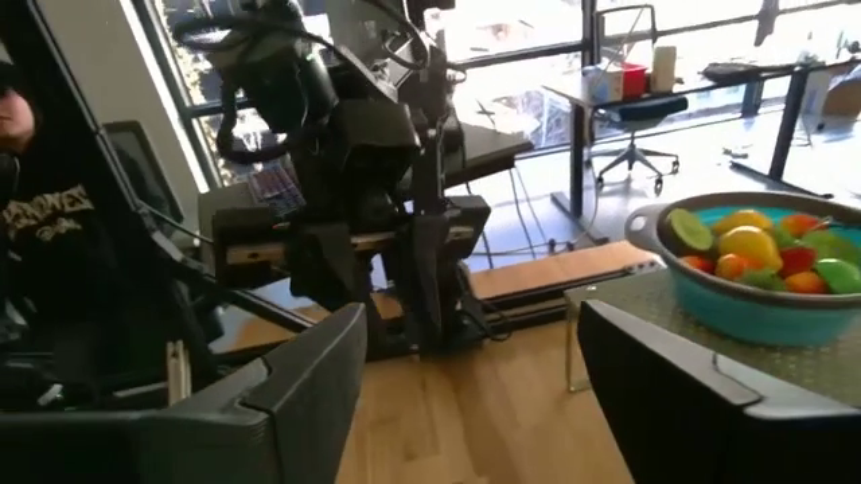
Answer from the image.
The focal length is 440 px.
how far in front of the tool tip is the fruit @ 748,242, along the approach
27.3 centimeters
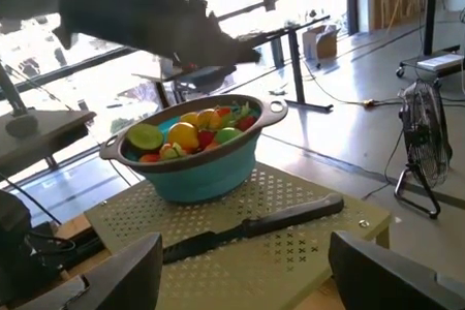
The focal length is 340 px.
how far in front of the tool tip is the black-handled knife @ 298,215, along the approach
20.9 centimeters
